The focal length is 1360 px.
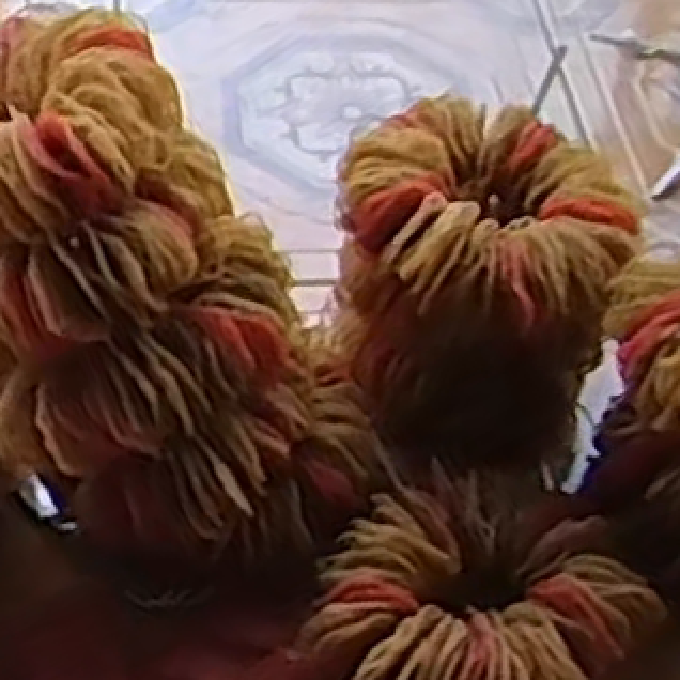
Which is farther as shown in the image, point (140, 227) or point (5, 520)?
point (5, 520)

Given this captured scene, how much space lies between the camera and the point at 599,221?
0.802 m

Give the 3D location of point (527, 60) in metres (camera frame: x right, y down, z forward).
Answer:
(0.164, -0.245, 1.184)

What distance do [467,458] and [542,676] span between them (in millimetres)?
197

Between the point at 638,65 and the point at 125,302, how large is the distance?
65.0 centimetres

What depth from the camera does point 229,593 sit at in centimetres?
81.5

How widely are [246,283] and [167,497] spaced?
125mm

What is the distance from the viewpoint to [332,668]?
782mm

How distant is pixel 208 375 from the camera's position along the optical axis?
0.739 meters

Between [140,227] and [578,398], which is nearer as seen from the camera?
[140,227]

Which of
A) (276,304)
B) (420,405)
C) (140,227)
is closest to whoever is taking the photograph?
(140,227)

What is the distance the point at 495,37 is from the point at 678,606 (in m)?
0.584

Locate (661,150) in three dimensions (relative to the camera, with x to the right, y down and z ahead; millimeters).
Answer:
(269, -158, 1129)

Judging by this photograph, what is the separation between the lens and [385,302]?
0.842 m

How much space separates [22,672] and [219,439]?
172mm

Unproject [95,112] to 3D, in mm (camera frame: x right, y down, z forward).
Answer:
(-122, -114, 677)

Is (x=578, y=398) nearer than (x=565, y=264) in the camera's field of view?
No

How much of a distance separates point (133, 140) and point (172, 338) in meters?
0.110

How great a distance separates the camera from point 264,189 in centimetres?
108.7

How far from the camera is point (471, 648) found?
29.71 inches

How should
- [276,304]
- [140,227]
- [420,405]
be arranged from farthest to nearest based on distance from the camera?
[420,405] → [276,304] → [140,227]

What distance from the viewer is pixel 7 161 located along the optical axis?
674 millimetres

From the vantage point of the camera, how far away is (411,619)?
0.768 meters
